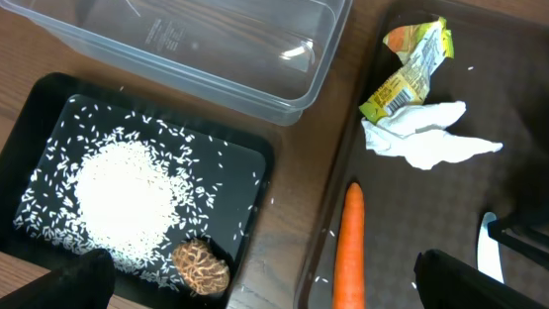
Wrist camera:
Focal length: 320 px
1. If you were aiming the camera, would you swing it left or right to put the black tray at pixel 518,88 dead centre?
Right.
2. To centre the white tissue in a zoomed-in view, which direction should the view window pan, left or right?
Right.
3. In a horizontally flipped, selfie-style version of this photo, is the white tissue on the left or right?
Left.
